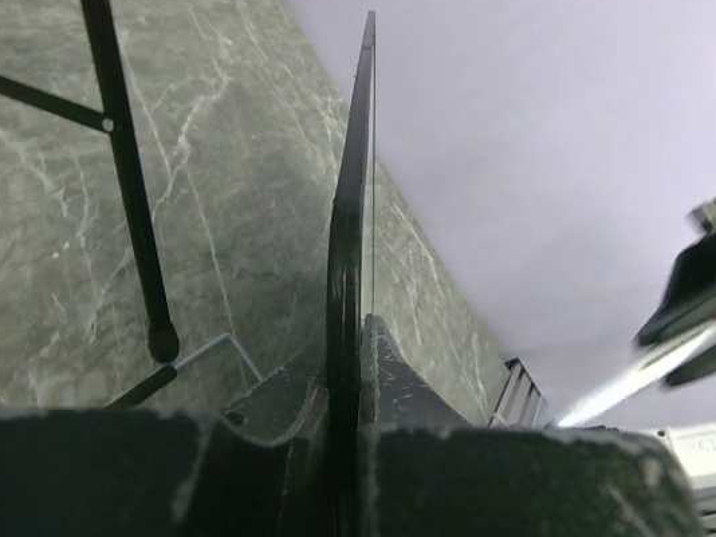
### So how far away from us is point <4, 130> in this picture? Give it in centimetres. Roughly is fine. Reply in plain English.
Depth: 35 centimetres.

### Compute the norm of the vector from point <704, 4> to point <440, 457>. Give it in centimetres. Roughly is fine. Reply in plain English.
~77 centimetres

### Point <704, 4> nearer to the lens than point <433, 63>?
Yes

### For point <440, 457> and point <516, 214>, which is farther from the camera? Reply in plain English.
Point <516, 214> is the more distant one.

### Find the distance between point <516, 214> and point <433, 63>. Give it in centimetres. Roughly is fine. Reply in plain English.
Looks like 25 centimetres.

